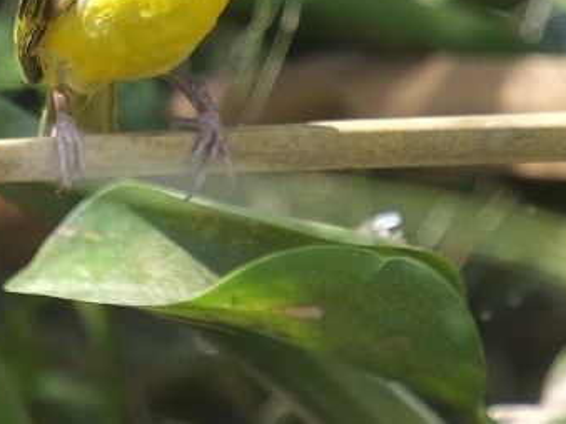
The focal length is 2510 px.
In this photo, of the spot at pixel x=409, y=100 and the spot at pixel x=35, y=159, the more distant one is the spot at pixel x=409, y=100.
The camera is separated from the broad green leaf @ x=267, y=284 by 515 millimeters.
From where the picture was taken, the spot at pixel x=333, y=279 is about 517 millimeters away.
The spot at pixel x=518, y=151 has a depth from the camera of 528 millimeters.
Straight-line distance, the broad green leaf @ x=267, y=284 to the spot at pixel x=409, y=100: 239 millimeters.
